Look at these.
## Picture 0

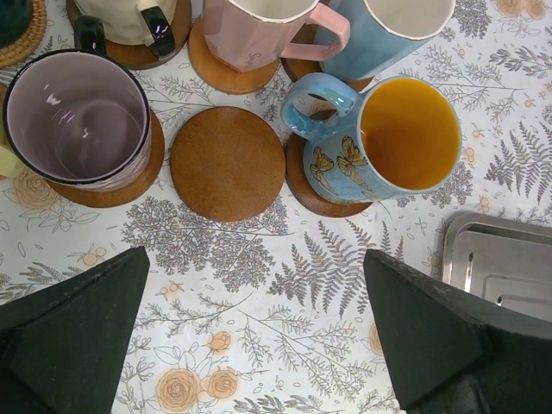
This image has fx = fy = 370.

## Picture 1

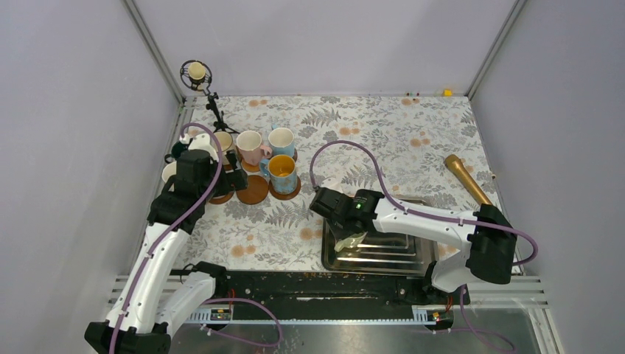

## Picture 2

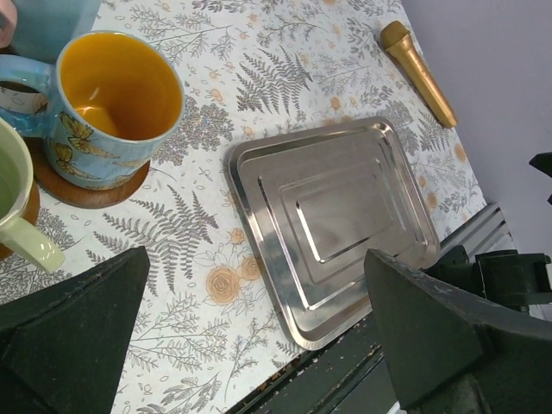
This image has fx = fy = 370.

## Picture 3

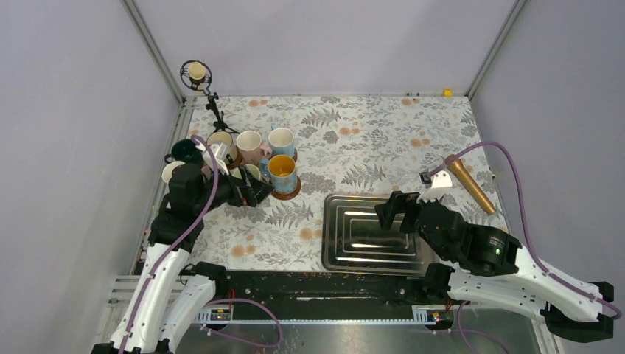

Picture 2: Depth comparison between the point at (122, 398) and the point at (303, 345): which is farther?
the point at (303, 345)
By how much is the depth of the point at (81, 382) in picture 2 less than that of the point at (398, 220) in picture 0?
31.1 cm
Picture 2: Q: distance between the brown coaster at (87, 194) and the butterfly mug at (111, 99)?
about 8.8 cm
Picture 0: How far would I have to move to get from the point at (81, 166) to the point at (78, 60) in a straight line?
about 9.6 cm
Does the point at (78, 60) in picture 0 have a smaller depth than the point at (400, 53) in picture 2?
yes
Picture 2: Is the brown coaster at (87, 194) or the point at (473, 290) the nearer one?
the brown coaster at (87, 194)
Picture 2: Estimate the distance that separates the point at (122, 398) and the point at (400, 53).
about 68.8 cm
